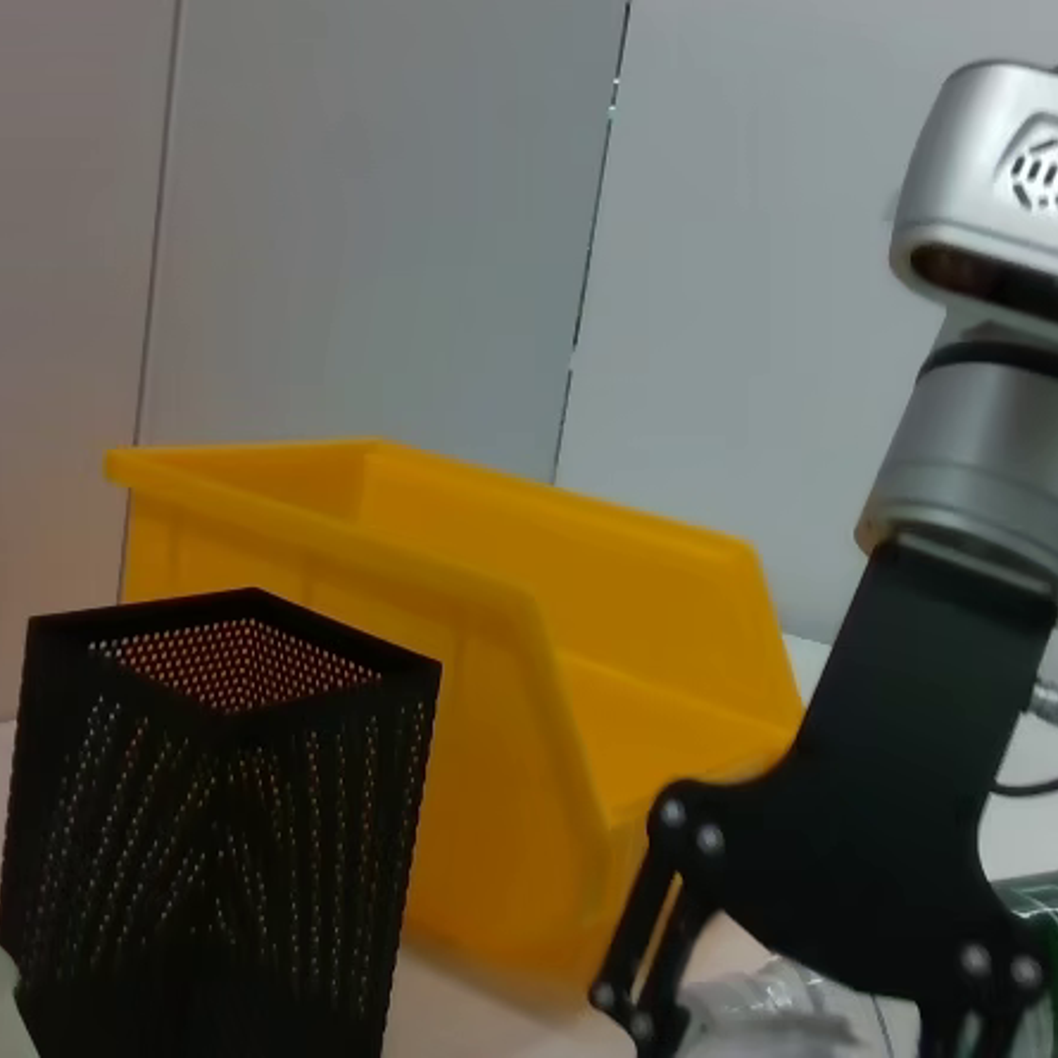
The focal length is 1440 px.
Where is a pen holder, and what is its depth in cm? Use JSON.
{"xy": [217, 833], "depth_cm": 31.2}
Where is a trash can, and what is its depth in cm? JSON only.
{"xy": [502, 633], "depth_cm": 41.1}
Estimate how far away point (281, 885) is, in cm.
33.3
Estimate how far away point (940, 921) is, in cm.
28.8
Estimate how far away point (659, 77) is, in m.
0.921
